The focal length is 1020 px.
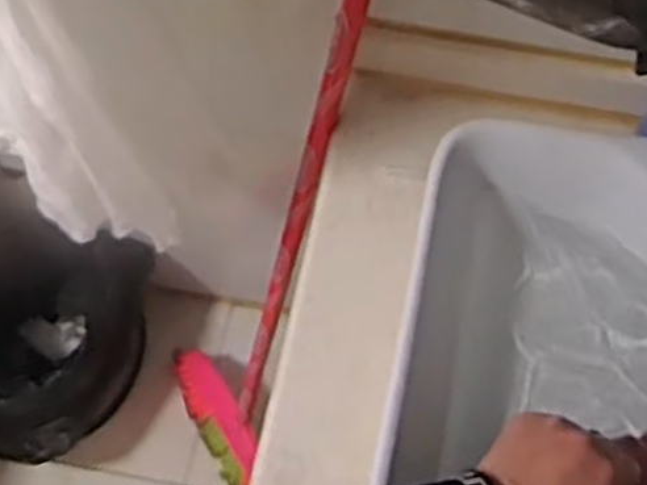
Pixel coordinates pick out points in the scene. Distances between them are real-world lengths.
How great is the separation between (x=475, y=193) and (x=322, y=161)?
0.185 m

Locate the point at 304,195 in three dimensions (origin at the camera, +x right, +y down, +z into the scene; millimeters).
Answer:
(-15, -42, 914)

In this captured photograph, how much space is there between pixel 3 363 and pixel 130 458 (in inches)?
7.87

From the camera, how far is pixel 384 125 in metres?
0.842

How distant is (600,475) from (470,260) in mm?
244

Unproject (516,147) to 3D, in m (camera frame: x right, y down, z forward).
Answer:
(0.143, -0.070, 0.740)

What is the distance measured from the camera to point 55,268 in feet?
4.403

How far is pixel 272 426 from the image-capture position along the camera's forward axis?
0.753 meters

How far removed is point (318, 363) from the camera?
769 millimetres

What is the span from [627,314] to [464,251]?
0.132 m

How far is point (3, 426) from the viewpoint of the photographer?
123.4 cm

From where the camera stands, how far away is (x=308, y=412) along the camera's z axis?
754mm

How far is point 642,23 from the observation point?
2.085 ft

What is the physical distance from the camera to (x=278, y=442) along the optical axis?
2.446 feet

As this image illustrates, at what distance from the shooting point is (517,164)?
0.743 meters

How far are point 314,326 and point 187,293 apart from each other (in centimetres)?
64.8

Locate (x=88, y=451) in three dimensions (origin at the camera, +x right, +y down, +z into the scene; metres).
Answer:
(-0.297, 0.268, 1.340)

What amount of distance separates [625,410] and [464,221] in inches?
6.97
